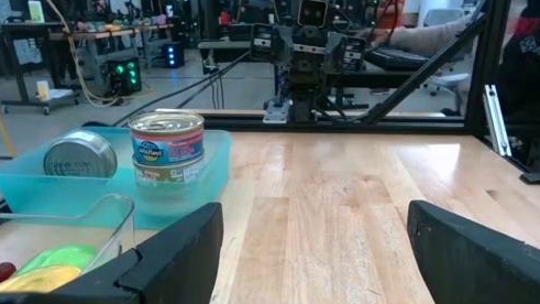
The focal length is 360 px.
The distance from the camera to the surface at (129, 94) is 191 in.
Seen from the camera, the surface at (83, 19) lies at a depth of 179 in.
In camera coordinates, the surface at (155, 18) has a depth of 204 in.
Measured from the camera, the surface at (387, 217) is 17 in away.
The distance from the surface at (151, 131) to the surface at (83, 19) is 196 in.
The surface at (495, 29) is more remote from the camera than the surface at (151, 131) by 10 in.
